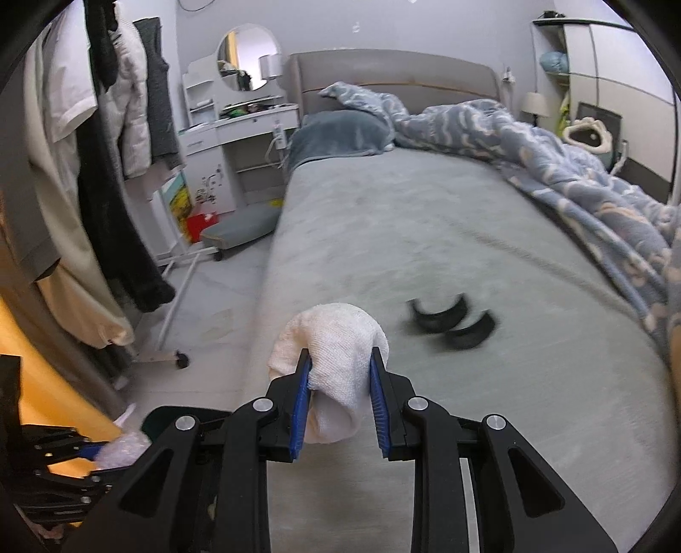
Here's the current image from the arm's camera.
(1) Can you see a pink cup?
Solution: Nope
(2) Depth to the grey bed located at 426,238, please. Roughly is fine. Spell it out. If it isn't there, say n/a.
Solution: Thirty-three centimetres
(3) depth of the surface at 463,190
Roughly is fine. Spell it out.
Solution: Forty-nine centimetres
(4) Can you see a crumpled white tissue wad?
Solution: Yep
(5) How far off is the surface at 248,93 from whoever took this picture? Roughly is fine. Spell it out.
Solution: One hundred thirty-one centimetres
